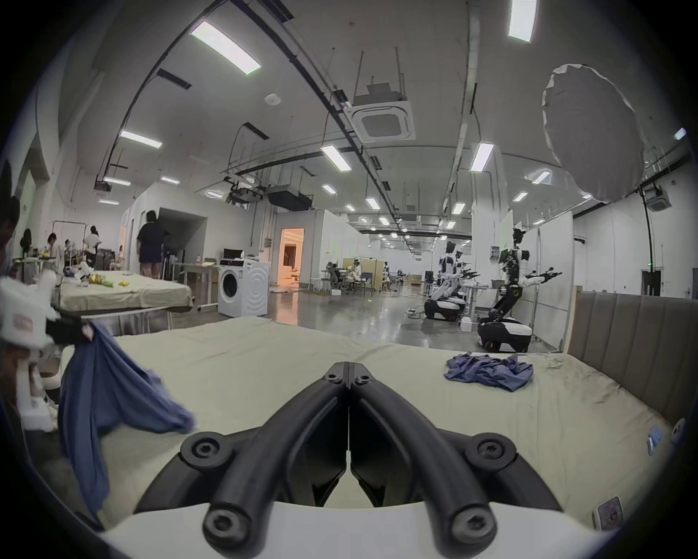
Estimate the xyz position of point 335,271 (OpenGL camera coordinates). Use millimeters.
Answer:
(-440, 273, -6729)

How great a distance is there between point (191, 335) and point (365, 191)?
25.937 ft

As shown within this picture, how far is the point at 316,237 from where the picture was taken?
725.2 centimetres

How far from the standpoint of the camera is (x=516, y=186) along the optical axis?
5.174m

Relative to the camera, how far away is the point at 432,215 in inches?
287.48

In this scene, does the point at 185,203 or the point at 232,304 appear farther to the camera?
the point at 185,203

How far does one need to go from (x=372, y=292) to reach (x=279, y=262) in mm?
3619

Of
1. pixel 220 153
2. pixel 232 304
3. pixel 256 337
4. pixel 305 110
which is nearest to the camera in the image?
pixel 256 337

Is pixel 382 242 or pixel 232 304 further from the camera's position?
pixel 382 242

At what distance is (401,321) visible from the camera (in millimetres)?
3589

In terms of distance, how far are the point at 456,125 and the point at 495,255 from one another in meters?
3.885

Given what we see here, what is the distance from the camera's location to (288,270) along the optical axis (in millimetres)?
7634

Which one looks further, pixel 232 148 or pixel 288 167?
pixel 288 167

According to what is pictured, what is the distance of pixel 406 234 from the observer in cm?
731.4

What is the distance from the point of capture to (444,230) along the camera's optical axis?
718.0cm

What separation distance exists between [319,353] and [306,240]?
22.887ft

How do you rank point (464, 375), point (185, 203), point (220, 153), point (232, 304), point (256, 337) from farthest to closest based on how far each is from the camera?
point (220, 153) > point (185, 203) > point (232, 304) > point (256, 337) > point (464, 375)

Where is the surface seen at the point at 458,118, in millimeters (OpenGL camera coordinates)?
(2944, 4325, -3883)

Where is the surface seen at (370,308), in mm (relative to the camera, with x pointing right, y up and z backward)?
(519, -656, -4790)

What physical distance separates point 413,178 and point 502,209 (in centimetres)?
360.8

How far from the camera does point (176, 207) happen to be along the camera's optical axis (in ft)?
15.748

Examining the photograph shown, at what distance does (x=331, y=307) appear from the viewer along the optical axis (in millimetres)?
4579

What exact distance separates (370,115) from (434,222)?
563.2 cm
